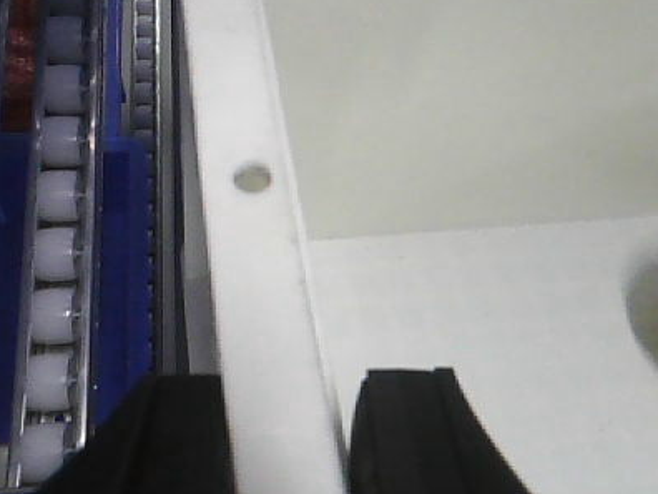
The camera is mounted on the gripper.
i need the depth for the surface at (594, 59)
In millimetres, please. 309 millimetres
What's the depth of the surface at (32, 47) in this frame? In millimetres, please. 471 millimetres
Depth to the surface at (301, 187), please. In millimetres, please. 343 millimetres
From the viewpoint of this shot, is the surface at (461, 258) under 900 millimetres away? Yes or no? Yes
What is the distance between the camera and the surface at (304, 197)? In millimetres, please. 350 millimetres
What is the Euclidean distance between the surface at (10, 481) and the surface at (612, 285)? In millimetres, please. 289 millimetres
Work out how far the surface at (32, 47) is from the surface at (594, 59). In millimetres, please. 321 millimetres
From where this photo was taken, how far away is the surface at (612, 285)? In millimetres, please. 388 millimetres
